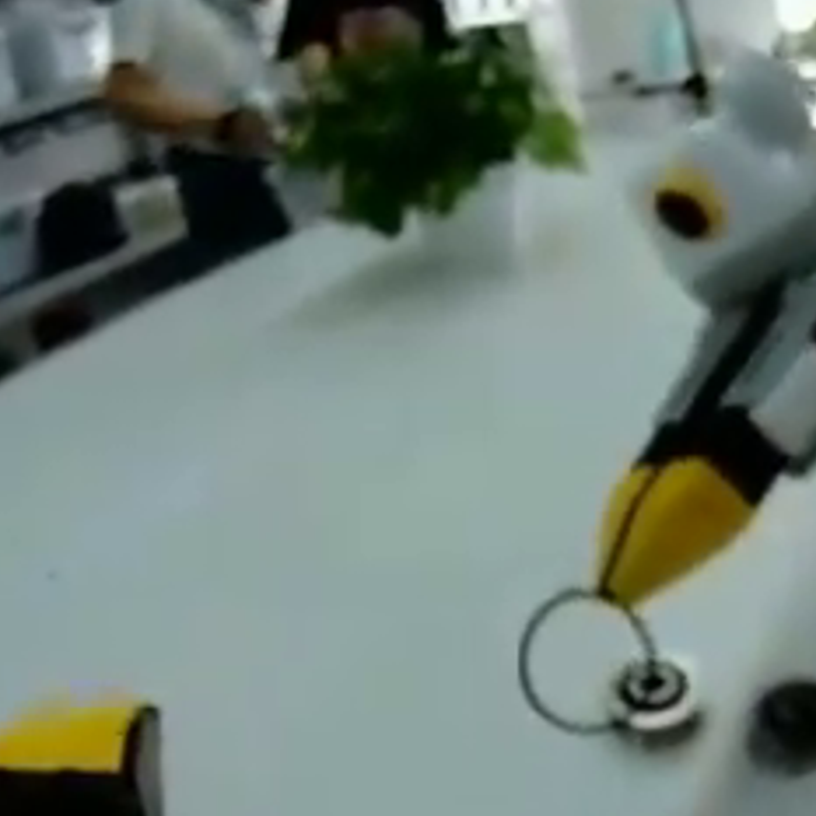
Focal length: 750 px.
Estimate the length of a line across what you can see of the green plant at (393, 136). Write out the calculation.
Actual span ≈ 30.7 cm
Edges: (308, 168), (541, 82)
Span in pixels = √((541 - 308)² + (168 - 82)²) = 248 px
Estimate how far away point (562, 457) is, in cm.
49.9
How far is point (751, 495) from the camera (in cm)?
21.1
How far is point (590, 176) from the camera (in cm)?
137.8
